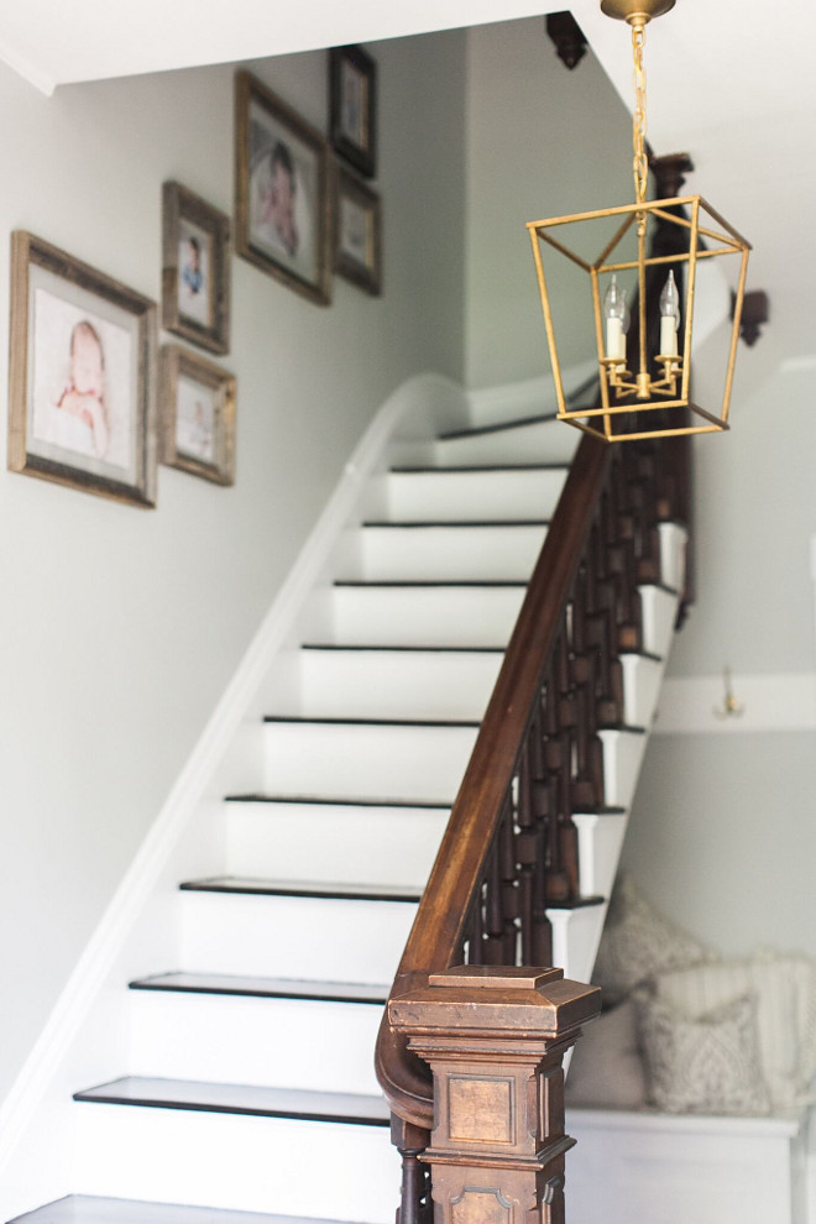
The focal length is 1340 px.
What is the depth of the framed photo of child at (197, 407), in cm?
335.2
